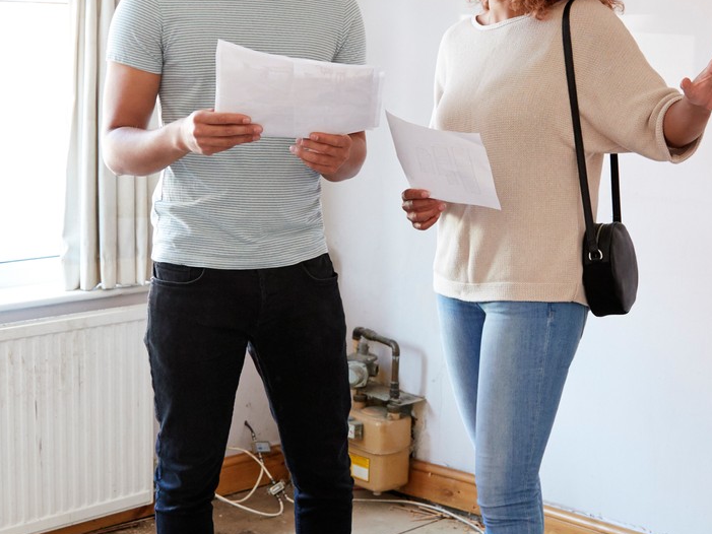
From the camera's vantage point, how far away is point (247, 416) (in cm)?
403

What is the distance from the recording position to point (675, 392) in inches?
128

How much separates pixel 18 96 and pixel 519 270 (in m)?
1.88

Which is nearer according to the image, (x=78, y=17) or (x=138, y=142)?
(x=138, y=142)

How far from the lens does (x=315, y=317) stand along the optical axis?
2.47m

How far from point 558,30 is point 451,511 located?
6.43ft

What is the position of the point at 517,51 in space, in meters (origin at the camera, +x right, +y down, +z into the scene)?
(0.28, -0.38, 2.25)

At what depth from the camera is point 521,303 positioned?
2230 millimetres

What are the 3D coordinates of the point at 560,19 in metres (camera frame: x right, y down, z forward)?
(0.35, -0.43, 2.23)

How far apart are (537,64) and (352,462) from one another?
2018mm

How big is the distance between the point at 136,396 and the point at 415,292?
2.93 ft

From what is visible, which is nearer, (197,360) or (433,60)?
(197,360)

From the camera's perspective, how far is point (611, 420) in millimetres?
3413

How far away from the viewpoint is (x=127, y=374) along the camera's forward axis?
3.59m

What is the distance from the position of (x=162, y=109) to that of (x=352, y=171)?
1.22 ft

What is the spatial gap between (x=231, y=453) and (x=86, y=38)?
134cm

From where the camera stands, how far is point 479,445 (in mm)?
2321

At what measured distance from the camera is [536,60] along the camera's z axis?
2223mm

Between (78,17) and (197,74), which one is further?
(78,17)

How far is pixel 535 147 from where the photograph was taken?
2223 millimetres

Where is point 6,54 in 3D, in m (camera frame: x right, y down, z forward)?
(-0.95, -0.58, 3.55)
